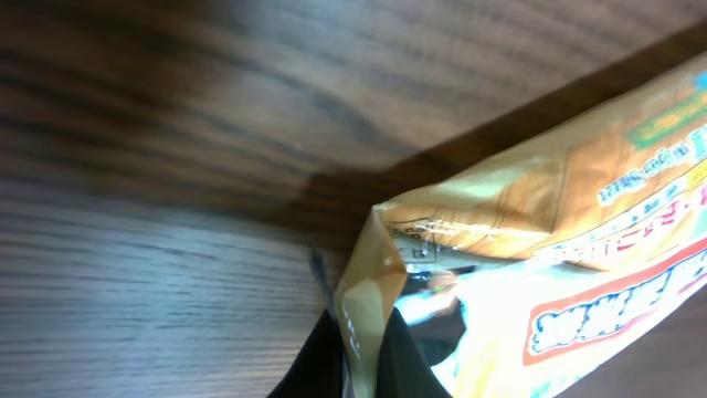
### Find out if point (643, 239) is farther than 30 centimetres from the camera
No.

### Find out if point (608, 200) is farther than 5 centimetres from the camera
Yes.

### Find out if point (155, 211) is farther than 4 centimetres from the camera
Yes.

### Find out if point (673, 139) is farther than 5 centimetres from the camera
Yes.

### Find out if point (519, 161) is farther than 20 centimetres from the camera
No.

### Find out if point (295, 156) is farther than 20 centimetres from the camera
No.

